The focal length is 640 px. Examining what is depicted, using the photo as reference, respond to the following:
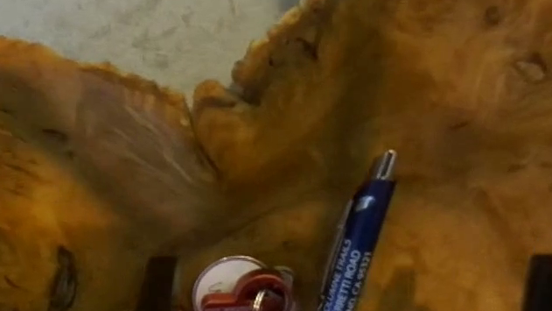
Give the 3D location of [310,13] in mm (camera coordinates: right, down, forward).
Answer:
(9, -36, 170)

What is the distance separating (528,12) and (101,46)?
0.13m

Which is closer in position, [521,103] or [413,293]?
[521,103]

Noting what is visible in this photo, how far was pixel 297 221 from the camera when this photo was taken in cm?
22.4

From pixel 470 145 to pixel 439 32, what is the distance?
1.86 inches

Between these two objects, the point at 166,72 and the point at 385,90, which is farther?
the point at 166,72

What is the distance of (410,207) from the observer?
8.98 inches

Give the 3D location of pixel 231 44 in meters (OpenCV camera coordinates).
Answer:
(-0.015, -0.037, 0.221)

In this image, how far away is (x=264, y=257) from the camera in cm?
22.8

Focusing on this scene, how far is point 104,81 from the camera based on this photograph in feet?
0.55

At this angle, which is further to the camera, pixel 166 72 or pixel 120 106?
pixel 166 72

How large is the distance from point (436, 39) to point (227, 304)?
0.361 ft

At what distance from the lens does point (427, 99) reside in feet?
0.66

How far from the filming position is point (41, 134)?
7.15 inches

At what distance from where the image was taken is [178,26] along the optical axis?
21.8cm

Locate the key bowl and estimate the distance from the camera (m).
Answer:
[508, 84], 0.195 m

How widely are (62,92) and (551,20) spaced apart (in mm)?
132

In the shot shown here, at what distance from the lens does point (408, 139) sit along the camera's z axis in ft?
0.69
